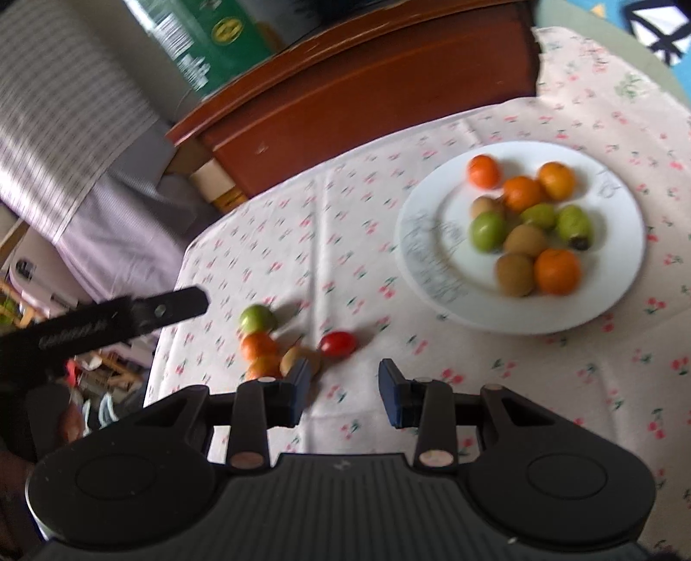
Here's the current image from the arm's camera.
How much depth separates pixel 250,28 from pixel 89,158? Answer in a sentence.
The depth offset of pixel 89,158 relative to pixel 250,28 is 0.176 m.
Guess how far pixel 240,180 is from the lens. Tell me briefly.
Pixel 240,180 is at a depth of 0.420 m.
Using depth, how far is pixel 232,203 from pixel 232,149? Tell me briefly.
Pixel 232,203 and pixel 232,149 sit about 0.239 m from each other.
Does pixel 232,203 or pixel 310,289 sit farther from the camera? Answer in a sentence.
Of the pair pixel 232,203 and pixel 310,289, the one farther out is pixel 232,203.
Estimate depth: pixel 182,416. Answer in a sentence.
From the viewpoint of this photo, pixel 182,416 is 0.069 m away.
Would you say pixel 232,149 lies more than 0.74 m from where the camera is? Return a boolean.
false
